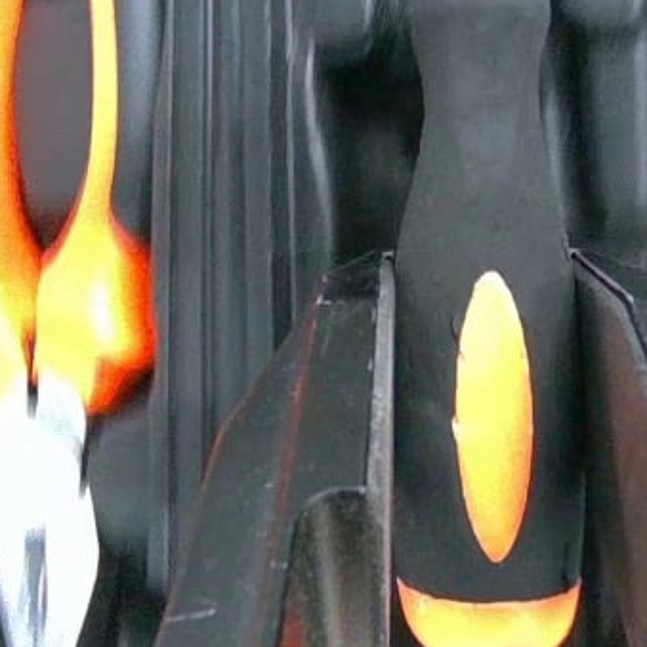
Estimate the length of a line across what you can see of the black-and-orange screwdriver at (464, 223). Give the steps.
Real size ≈ 1.8 cm
Edges: (403, 223), (562, 223)
Apparent size = 562 - 403 = 159 px
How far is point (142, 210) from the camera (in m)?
0.11
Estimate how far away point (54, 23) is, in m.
0.13
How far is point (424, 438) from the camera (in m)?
0.08
